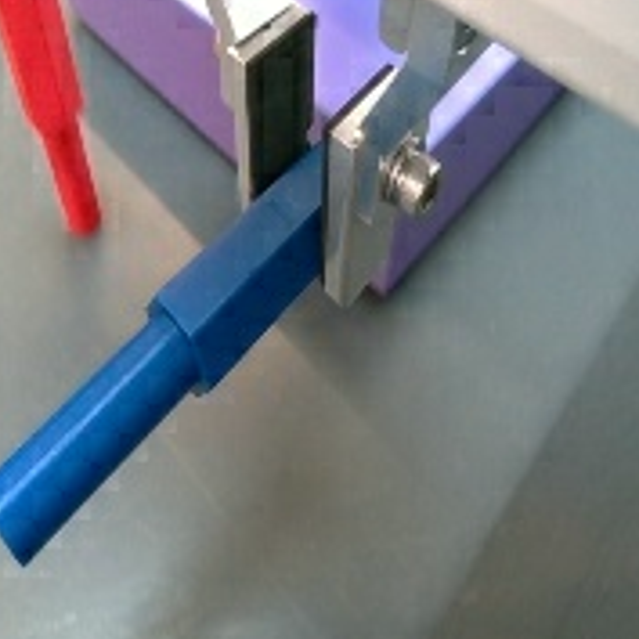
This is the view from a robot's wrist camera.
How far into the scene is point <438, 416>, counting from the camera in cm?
21.6 cm
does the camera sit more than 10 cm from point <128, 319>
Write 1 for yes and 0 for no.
1
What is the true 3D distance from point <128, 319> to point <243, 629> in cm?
10.6 cm
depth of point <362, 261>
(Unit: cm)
14.5 cm
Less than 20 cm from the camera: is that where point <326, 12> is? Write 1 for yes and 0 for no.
0
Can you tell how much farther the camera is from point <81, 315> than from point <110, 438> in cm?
10.5 cm
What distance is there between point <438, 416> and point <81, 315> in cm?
14.7 cm
